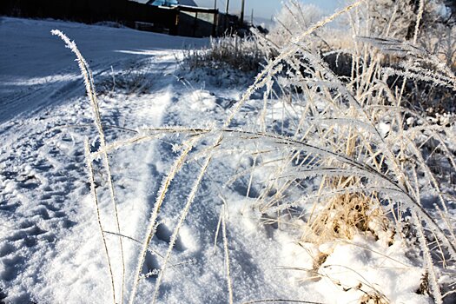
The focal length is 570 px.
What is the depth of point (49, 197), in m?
1.70
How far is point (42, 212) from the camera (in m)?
1.60
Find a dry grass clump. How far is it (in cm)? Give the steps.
Position in the image: (347, 218)
Opposite edges: (303, 235), (382, 209)
Apparent size = √((382 - 303)² + (235 - 209)²) = 83 px
Actual size ≈ 22.0 cm
Depth = focal length · actual size / apparent size = 570 · 22.0 / 83 = 151.1 cm
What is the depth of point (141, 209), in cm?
158.0
